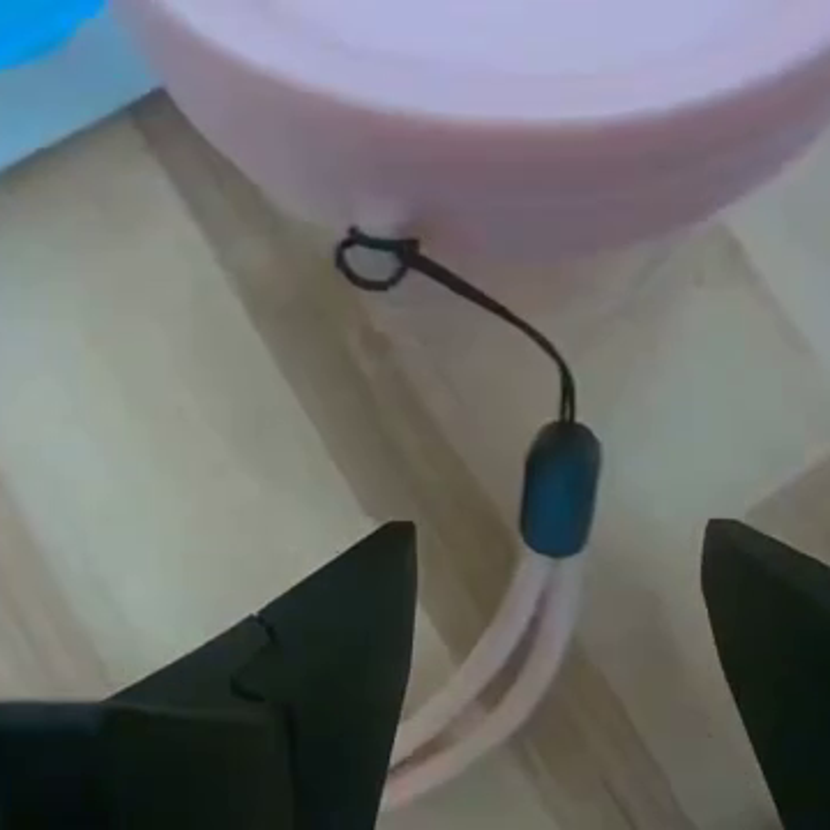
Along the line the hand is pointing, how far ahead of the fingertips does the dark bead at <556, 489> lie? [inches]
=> 1.0
